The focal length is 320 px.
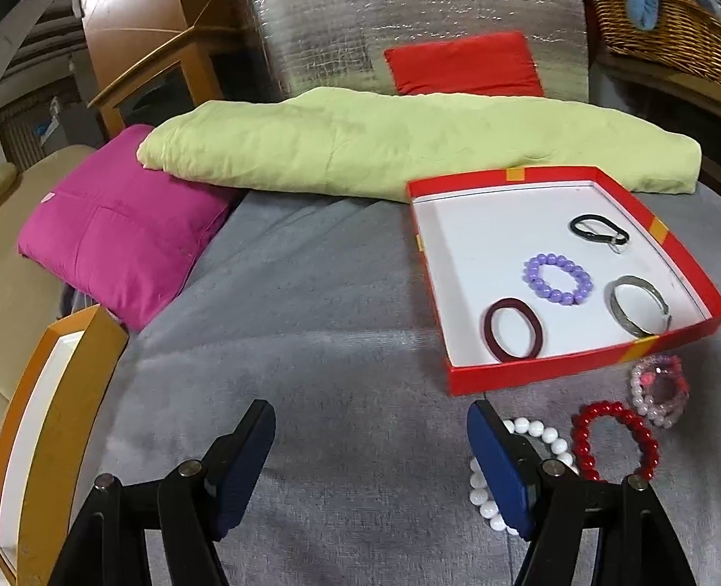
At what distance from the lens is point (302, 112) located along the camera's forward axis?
0.41 m

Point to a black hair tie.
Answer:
(598,230)

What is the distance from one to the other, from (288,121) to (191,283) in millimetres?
238

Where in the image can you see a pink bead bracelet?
(661, 388)

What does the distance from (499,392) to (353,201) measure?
300mm

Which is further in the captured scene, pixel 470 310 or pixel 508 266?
pixel 508 266

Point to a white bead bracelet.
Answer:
[535, 432]

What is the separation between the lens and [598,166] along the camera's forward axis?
1.053ft

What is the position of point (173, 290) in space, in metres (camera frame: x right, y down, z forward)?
(-0.234, -0.007, 0.350)

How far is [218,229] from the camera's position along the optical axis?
16.99 inches

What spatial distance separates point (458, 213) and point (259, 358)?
0.25m

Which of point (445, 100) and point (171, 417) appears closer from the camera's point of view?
point (171, 417)

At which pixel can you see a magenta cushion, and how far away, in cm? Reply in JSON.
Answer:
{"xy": [121, 230], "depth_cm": 33.1}

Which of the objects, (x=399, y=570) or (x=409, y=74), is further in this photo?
(x=409, y=74)

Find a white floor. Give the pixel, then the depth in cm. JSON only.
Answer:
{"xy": [575, 328], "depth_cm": 19.1}

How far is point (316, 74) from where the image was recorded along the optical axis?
2.619 ft

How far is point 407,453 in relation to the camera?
16.4 centimetres

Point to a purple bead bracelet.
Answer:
(557, 279)

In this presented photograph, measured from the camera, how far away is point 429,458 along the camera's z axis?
0.16 metres

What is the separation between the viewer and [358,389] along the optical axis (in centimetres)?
20.4

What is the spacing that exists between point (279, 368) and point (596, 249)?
12.05 inches

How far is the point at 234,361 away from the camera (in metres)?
0.25

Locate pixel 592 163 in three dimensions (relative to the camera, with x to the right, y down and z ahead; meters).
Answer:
(0.315, -0.188, 0.325)
